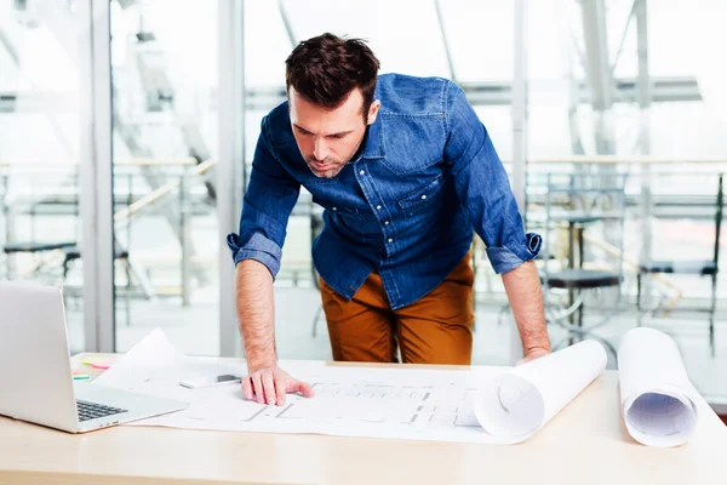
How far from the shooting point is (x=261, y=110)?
3617mm

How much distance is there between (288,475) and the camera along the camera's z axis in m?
1.01

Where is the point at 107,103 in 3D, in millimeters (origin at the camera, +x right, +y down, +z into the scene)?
(-1132, -613, 3707)

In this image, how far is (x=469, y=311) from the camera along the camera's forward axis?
2.04m

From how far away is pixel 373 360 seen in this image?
6.63ft

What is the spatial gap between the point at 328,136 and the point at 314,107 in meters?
0.06

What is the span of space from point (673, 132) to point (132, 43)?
2.35 metres

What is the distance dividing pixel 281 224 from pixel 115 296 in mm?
2276

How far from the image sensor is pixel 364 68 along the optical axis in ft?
5.11

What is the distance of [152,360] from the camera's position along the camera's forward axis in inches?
64.9

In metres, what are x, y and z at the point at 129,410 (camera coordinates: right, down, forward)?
(-0.36, 0.26, 1.29)

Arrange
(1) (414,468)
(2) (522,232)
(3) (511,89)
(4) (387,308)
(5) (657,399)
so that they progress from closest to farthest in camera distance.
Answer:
(1) (414,468)
(5) (657,399)
(2) (522,232)
(4) (387,308)
(3) (511,89)

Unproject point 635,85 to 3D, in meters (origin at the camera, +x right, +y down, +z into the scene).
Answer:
(1.12, -0.65, 3.47)

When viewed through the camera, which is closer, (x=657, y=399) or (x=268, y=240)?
(x=657, y=399)

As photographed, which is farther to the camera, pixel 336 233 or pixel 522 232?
pixel 336 233

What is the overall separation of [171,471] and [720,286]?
2963 millimetres

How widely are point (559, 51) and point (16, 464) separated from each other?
291 cm

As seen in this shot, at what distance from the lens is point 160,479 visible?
1.01m

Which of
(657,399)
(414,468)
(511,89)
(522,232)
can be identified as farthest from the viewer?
(511,89)

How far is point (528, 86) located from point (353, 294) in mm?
1795

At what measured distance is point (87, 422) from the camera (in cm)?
122

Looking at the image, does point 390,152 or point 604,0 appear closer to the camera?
point 390,152

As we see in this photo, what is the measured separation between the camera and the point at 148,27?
3.72 meters
